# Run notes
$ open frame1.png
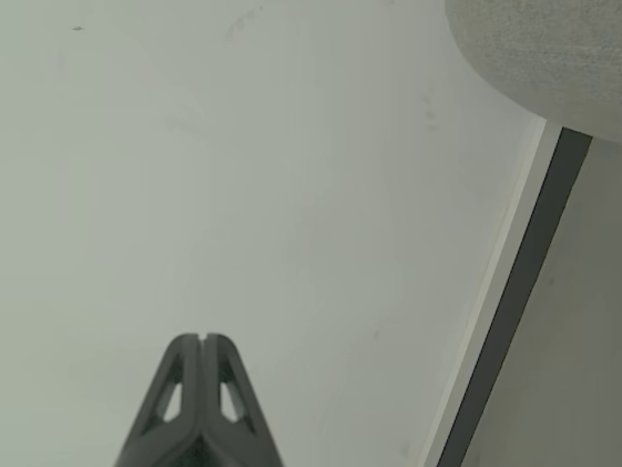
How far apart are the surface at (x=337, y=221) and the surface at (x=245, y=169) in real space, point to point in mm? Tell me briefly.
133 millimeters or so.
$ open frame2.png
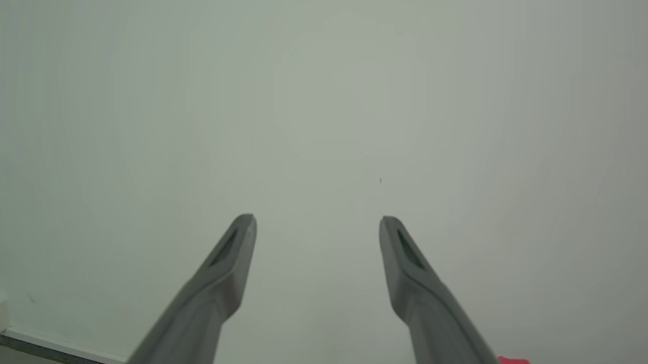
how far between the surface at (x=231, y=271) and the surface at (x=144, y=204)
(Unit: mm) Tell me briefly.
Approximately 708 millimeters.
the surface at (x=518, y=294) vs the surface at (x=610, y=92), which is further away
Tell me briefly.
The surface at (x=518, y=294), by depth.
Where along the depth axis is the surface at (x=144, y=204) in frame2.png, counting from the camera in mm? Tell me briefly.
I'd say 684 millimeters.
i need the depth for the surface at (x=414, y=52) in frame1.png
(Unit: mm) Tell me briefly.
About 649 millimeters from the camera.
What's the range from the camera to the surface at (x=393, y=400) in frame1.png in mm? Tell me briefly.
Maybe 814 millimeters.
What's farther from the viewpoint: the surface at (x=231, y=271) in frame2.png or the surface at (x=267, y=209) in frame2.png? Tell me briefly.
The surface at (x=267, y=209) in frame2.png, it's more distant.
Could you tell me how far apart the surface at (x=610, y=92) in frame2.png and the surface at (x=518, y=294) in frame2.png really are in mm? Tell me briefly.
~369 millimeters
